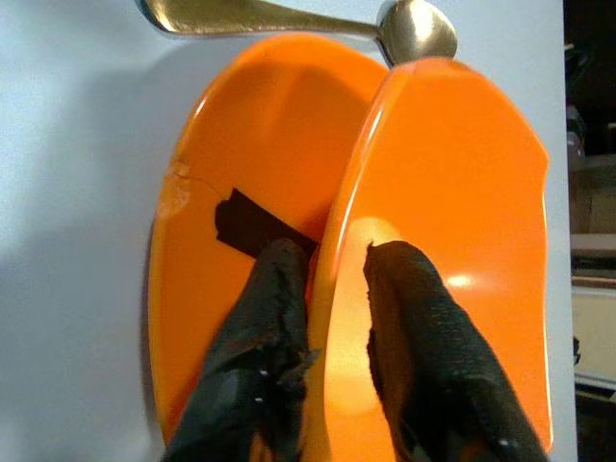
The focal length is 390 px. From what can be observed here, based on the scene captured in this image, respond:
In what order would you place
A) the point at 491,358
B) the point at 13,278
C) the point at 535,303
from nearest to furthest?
the point at 491,358, the point at 13,278, the point at 535,303

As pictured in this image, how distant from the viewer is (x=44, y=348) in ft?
0.297

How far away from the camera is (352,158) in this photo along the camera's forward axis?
8.6cm

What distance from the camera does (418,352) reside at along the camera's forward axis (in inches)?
2.45

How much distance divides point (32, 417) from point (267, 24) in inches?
5.01

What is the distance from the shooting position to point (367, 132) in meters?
0.088

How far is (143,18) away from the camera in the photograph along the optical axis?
4.23 inches

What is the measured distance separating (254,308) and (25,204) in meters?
0.064

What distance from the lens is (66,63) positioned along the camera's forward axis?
0.098 metres

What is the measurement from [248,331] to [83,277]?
5.7cm

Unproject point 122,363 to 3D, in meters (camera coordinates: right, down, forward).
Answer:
(-0.047, 0.035, 0.100)

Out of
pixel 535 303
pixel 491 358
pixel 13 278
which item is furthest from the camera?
pixel 535 303

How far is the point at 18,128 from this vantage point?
0.090 metres

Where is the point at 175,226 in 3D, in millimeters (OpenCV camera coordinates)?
(-35, 0, 105)

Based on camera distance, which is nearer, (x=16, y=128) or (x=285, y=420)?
(x=285, y=420)

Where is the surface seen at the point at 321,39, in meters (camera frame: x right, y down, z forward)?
(0.005, -0.067, 0.138)

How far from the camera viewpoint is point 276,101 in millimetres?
131

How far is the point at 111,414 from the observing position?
9.8cm

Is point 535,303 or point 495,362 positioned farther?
point 535,303

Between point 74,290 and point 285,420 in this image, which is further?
point 74,290

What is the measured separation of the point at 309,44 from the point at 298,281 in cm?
9.3

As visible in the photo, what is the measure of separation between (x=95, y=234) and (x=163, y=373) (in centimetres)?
4.1

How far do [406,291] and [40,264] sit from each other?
0.275 ft
